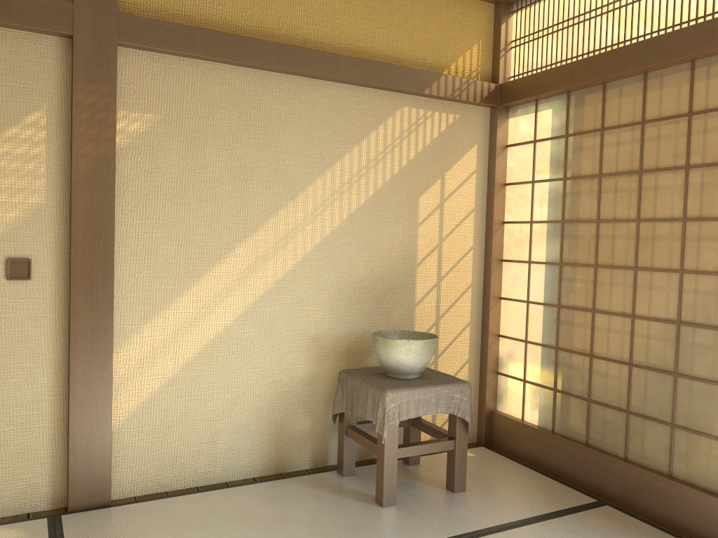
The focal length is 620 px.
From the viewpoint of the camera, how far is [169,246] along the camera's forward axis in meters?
3.16

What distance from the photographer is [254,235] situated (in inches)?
133

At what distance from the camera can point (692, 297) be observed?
9.64 ft

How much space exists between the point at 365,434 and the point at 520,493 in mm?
883

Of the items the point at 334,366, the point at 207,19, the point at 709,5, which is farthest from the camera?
the point at 334,366

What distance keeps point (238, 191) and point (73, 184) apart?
81 cm

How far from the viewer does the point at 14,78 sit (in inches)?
110

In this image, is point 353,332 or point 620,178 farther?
point 353,332

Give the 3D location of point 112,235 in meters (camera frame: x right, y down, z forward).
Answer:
(-1.17, -0.16, 2.96)

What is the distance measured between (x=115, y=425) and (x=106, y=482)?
267 millimetres

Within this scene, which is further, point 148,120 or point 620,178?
point 620,178

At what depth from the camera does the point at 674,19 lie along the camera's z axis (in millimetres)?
3029

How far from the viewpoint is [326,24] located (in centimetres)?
350

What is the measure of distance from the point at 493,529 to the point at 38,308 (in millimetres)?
2354

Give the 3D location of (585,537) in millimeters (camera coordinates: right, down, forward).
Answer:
(1030, 1225, 2833)

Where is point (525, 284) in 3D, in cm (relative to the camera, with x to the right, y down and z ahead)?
(105, 10, 392)

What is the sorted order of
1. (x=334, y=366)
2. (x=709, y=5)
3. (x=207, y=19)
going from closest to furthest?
(x=709, y=5)
(x=207, y=19)
(x=334, y=366)

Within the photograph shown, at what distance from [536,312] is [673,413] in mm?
1019

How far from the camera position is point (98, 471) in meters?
2.99

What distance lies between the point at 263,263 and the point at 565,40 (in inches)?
86.0

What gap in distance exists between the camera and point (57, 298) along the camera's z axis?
294 cm

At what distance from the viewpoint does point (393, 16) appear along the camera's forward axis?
370 cm
